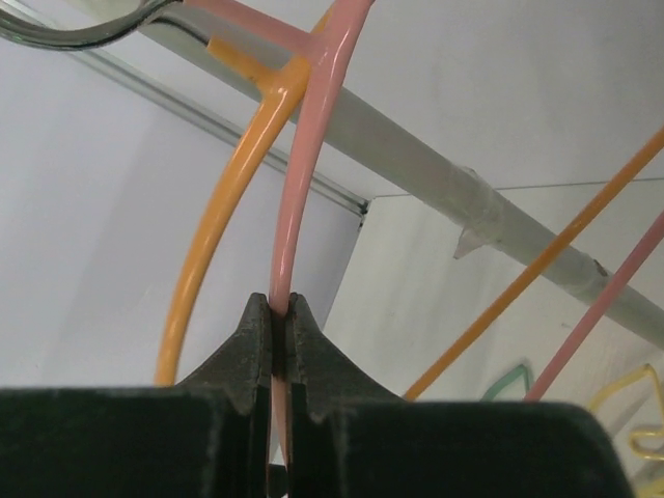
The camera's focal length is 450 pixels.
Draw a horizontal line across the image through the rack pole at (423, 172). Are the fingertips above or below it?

In the image, the fingertips are below the rack pole at (423, 172).

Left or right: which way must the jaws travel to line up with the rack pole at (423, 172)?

Right, judging by the image.

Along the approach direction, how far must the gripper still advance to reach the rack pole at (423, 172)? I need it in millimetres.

Looks like 52 mm.

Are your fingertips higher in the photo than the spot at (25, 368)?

Yes.

